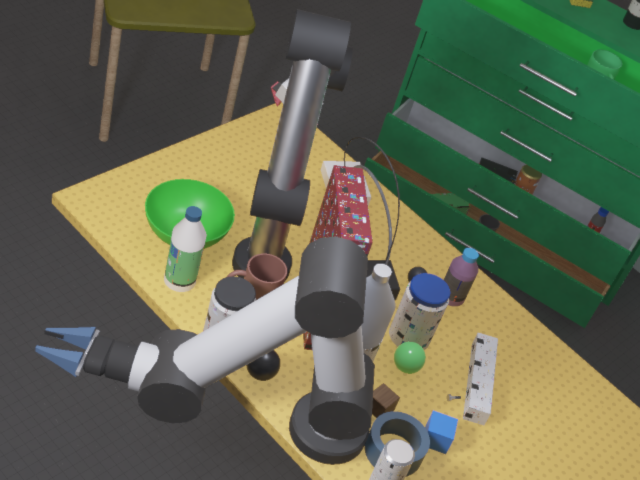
[request] Depth difference? the spot at pixel column 287, row 64 vs. the bottle at column 461, row 276.
[reply] 1.79 meters farther.
[request] Quick sanity check: the spot at pixel column 547, row 72 more than 1 meter out from the camera? Answer yes or no.
[reply] yes
[request] Determine whether the jar at column 420, row 310 or the spot at pixel column 439, row 73 is closer to the camera.
[reply] It's the jar at column 420, row 310.
[request] What's farther from the viewpoint: the spot at pixel column 235, row 305 or the spot at pixel column 237, row 461?
[reply] That would be the spot at pixel column 237, row 461.
[request] Estimate the real-world distance between the bottle at column 461, row 276 and the jar at column 420, row 310.
[reply] 0.18 meters
